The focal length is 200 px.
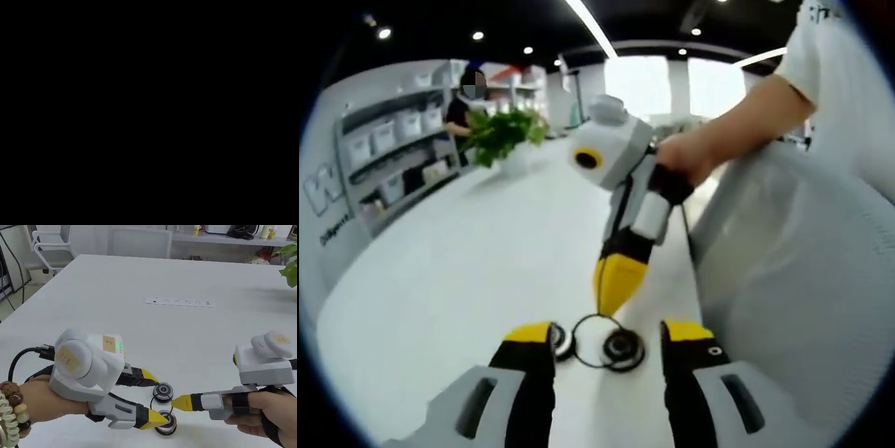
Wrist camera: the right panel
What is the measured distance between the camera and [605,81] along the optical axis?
4133mm

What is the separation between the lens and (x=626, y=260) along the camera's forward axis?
0.140 metres

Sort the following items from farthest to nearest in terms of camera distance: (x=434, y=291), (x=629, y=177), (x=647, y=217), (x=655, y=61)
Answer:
(x=655, y=61), (x=434, y=291), (x=629, y=177), (x=647, y=217)

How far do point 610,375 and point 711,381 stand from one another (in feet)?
0.451

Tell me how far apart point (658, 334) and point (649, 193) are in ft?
0.466

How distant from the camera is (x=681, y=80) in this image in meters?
3.674

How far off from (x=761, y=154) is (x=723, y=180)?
0.251ft

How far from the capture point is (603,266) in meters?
0.166

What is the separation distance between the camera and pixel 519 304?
0.231 m

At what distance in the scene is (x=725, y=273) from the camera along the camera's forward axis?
22.6cm

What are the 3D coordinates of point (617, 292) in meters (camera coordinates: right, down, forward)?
(0.015, 0.049, 0.140)

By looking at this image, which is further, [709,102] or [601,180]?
[709,102]

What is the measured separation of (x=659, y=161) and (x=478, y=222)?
46.3cm

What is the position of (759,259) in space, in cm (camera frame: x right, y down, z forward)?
(19.0, 4.0, 17.8)

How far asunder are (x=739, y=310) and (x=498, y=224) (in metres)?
0.471

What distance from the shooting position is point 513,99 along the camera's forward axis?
278.4 cm

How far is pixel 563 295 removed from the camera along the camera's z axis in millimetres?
239

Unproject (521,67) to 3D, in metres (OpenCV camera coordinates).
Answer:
(-1.593, -3.215, 3.025)

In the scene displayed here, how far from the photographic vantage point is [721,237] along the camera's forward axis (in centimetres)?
25.8

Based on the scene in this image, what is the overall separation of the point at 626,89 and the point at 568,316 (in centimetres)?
520.6

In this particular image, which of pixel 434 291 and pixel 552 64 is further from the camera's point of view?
pixel 552 64

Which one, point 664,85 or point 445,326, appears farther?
point 664,85

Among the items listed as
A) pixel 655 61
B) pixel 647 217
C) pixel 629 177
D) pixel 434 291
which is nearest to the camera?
pixel 647 217
